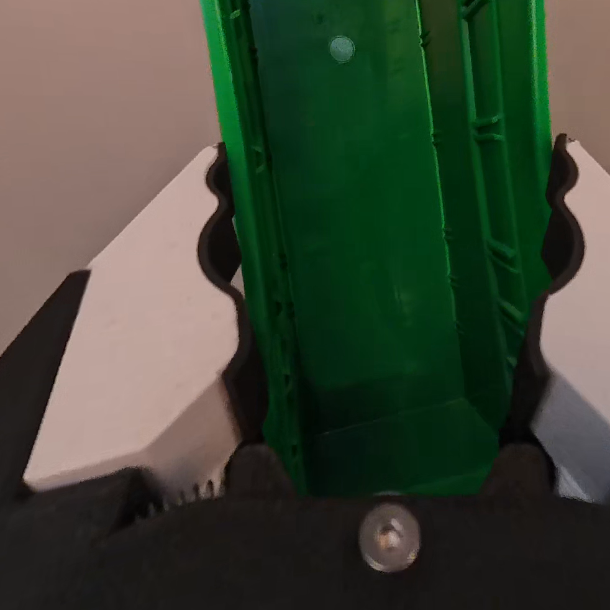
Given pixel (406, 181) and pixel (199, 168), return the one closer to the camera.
pixel (199, 168)
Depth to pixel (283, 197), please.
21.9 centimetres
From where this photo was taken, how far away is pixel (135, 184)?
30.6 centimetres
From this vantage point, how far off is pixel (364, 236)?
22.8 centimetres
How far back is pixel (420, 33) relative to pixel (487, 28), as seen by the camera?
4.9 centimetres
